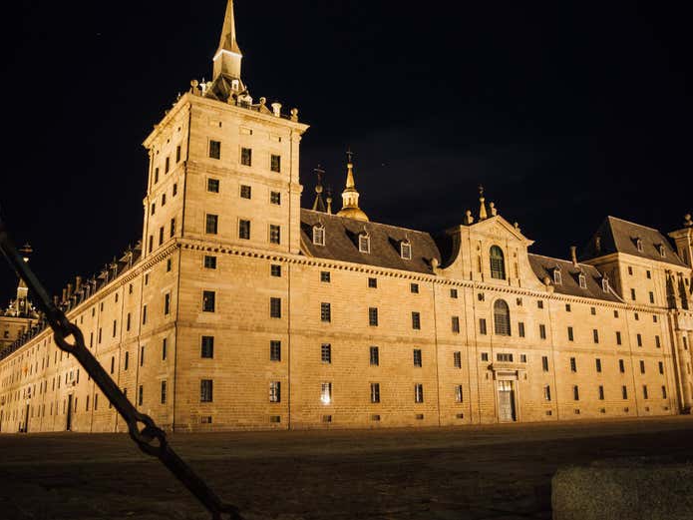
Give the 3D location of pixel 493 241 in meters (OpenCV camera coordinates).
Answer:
(13.67, -1.77, 57.64)

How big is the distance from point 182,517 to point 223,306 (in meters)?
36.3

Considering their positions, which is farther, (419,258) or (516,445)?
(419,258)

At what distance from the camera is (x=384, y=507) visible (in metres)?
6.29

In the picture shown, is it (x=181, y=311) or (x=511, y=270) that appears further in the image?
(x=511, y=270)

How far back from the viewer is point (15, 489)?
8.24m

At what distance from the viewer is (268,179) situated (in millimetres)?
46250

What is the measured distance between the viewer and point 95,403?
2123 inches

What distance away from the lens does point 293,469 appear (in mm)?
10992

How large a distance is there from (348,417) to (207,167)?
66.7 ft

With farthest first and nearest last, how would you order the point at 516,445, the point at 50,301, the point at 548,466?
the point at 516,445
the point at 548,466
the point at 50,301

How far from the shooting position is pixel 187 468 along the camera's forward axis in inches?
127

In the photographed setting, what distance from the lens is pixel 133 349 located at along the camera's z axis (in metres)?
47.4

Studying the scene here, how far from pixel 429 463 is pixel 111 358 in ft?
153

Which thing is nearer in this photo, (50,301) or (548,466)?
(50,301)

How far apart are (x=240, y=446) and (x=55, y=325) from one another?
18.7m

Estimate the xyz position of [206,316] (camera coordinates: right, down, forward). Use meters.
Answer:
(-9.13, 3.72, 40.74)

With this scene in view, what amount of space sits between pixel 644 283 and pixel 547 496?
7302 cm

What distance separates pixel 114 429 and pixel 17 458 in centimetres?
3392

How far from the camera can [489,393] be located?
52540 mm

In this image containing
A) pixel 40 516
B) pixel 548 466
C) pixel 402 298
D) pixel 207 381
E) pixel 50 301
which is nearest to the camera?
pixel 50 301

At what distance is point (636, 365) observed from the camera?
65969 millimetres

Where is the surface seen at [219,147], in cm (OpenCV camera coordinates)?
(-914, -814, 4496)
